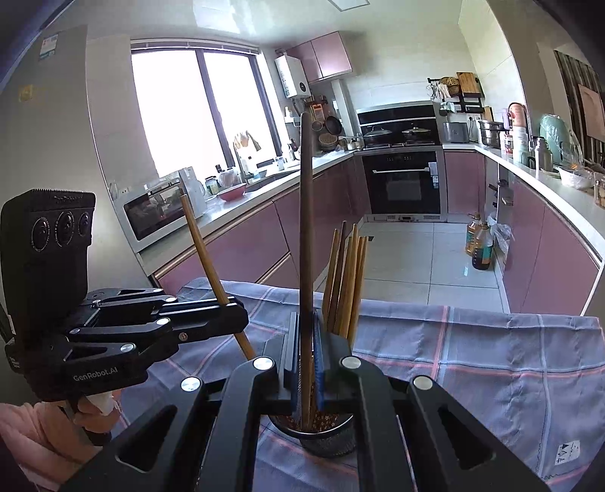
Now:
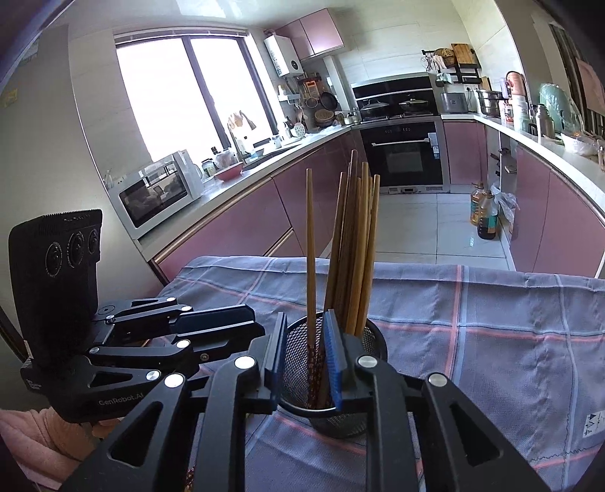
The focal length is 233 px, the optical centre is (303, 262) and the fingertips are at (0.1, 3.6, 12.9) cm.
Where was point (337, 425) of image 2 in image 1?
[326, 447]
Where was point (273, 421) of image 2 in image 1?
[267, 440]
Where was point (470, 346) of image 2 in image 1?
[449, 382]
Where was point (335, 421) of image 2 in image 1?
[324, 443]
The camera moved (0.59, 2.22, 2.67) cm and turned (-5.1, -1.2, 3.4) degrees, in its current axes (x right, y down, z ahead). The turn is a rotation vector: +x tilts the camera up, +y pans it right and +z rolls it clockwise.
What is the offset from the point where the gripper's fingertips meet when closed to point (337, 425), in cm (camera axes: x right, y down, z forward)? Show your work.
In image 1: (326, 447)
Lens distortion: too large to triangulate
Depth: about 15.1 cm
Right of the camera: about 2.7 cm
Down from the camera: about 13.0 cm
Offset = (right, down, depth) - fingertips = (2.7, 13.0, 15.1) - (0.1, 3.6, 12.9) = (2.6, 9.4, 2.2) cm
Between the fingers? no
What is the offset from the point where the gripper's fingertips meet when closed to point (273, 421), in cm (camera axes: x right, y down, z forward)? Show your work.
In image 1: (267, 440)
Lens distortion: too large to triangulate
Depth: about 20.6 cm
Right of the camera: about -3.3 cm
Down from the camera: about 17.2 cm
Offset = (right, down, depth) - fingertips = (-3.3, 17.2, 20.6) - (0.1, 3.6, 12.9) = (-3.4, 13.6, 7.7) cm
Between the fingers? no
